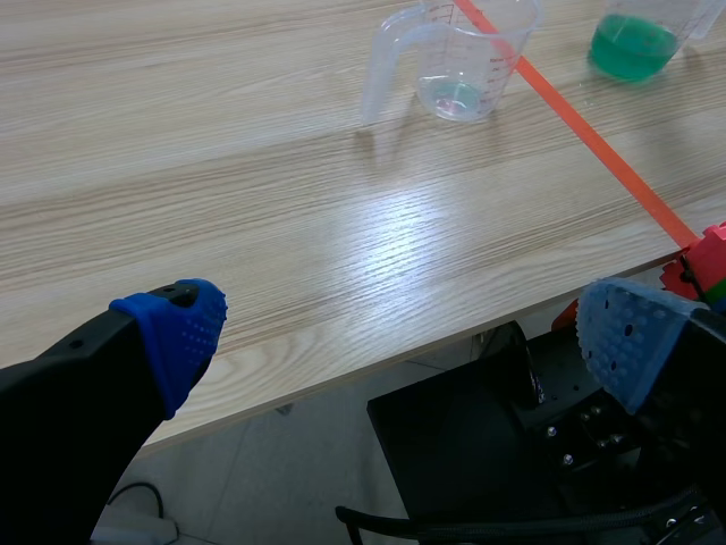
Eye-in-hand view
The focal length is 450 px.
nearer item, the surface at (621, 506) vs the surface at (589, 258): the surface at (589, 258)
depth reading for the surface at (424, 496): 45.1 centimeters
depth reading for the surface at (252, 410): 24.9 centimeters
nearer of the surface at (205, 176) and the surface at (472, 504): the surface at (205, 176)
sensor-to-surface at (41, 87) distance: 37.9 centimeters
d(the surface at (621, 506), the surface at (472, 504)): 14.0 centimeters
